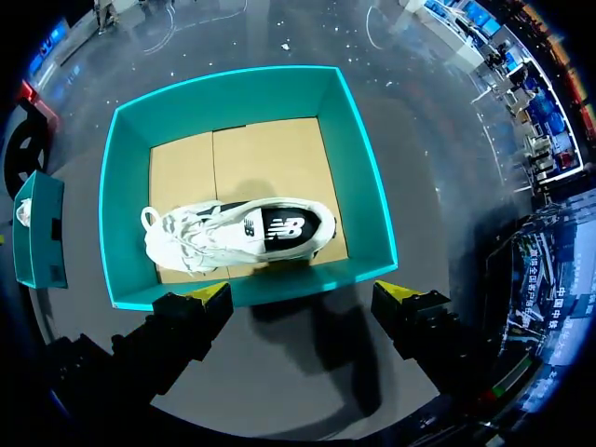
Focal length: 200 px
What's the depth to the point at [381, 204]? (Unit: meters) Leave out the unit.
0.220
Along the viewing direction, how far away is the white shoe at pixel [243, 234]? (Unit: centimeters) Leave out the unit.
22.2
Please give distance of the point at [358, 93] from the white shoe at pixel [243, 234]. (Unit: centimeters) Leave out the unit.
43.6
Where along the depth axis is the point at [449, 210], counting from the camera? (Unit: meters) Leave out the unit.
1.326
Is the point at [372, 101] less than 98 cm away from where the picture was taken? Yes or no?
Yes
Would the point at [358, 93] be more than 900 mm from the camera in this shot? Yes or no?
No
